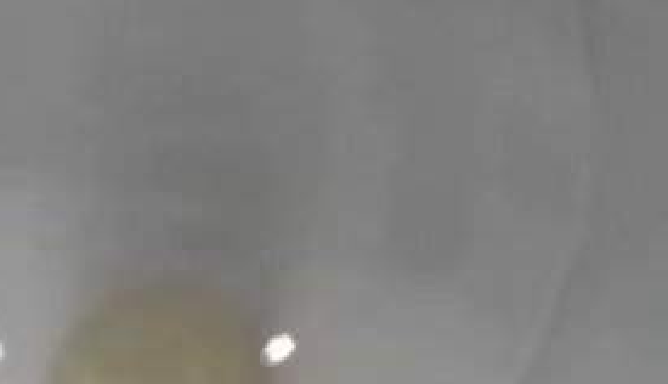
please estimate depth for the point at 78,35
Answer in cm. 26.3
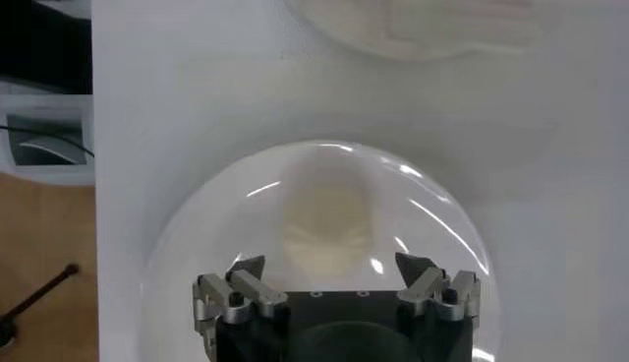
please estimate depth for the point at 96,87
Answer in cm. 28.3
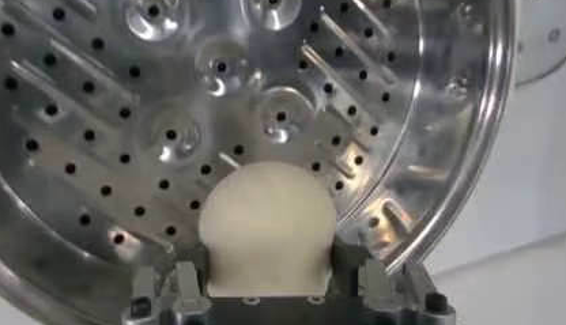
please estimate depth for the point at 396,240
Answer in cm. 28.4
